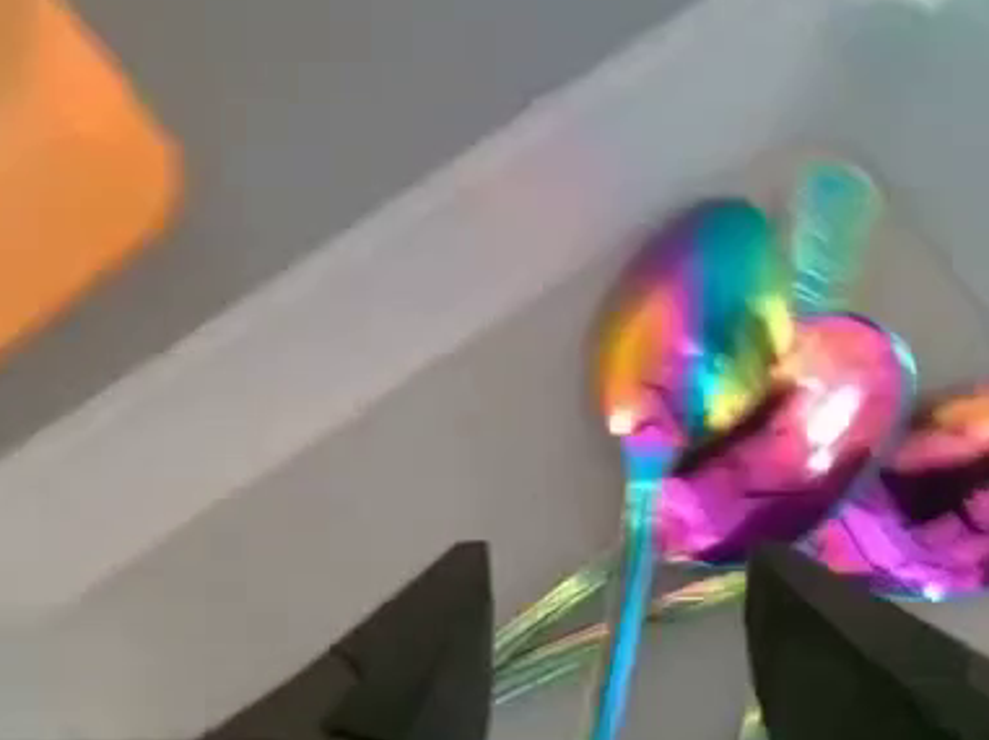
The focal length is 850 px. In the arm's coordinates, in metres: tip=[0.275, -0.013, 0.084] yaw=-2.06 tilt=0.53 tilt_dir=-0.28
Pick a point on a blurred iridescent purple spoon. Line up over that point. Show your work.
Blurred iridescent purple spoon: at (694, 344)
Spot straight below the gripper: (629, 588)
Error right in the image ≈ 0.015 m
Error up in the image ≈ 0.053 m
Image right, in the arm's axes = (cos(yaw), sin(yaw)) = (cos(-2.06), sin(-2.06)) = (-0.470, -0.883)
Image up, in the arm's axes = (-sin(yaw), cos(yaw)) = (0.883, -0.470)
Move = error right × image right + error up × image up = 0.015 × (-0.470, -0.883) + 0.053 × (0.883, -0.470) = (0.040, -0.038) m
New position = tip + move = (0.275, -0.013) + (0.040, -0.038) = (0.315, -0.051) m
Distance to move = √(0.040² + (-0.038)²) = 0.055 m
Lined up already (within 0.02 m)? 0.055 ≥ 0.02, so no
